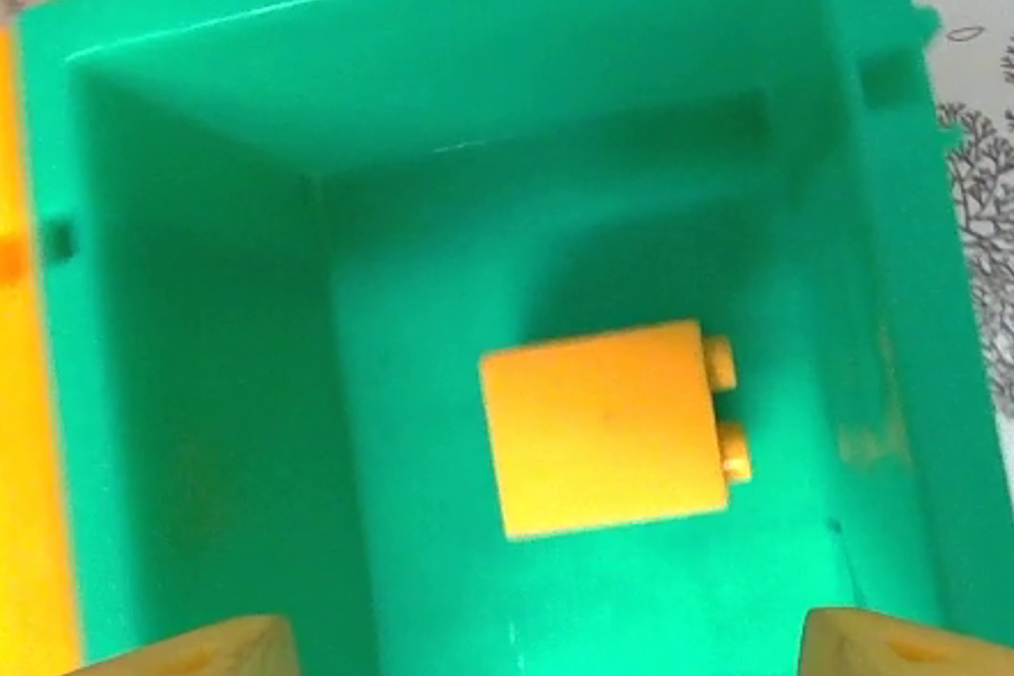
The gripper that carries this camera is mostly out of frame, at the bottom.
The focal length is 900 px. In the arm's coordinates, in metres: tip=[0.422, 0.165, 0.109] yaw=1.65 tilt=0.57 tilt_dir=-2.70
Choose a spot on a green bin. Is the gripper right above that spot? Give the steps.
Green bin: pixel (189, 339)
Where the gripper would land: (643, 527)
Offset right in the image ≈ -0.061 m
Offset up in the image ≈ 0.037 m
Image right, in the arm's axes = (cos(yaw), sin(yaw)) = (cos(1.65), sin(1.65)) = (-0.079, 0.997)
Image up, in the arm's axes = (-sin(yaw), cos(yaw)) = (-0.997, -0.079)
Move = offset right * image right + offset up * image up = -0.061 * (-0.079, 0.997) + 0.037 * (-0.997, -0.079) = (-0.032, -0.064) m
Goal = tip + move = (0.422, 0.165) + (-0.032, -0.064) = (0.390, 0.101) m
Length of the move = sqrt((-0.032)^2 + (-0.064)^2) = 0.072 m
Lined up (within 0.02 m)? 0.072 >= 0.02, so no
